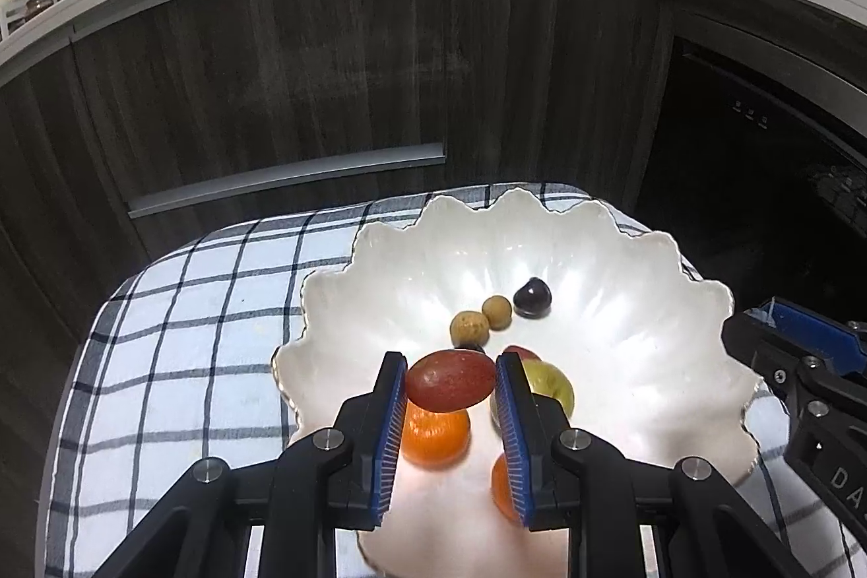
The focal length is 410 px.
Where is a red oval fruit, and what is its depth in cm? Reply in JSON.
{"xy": [453, 379], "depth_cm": 11.0}
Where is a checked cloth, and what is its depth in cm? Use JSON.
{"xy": [171, 382], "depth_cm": 24.9}
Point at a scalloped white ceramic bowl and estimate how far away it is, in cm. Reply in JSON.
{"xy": [633, 331], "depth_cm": 27.7}
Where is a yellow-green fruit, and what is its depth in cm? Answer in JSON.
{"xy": [545, 376], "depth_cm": 21.0}
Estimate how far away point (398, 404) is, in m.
0.10
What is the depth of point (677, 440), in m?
0.20
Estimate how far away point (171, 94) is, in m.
0.47
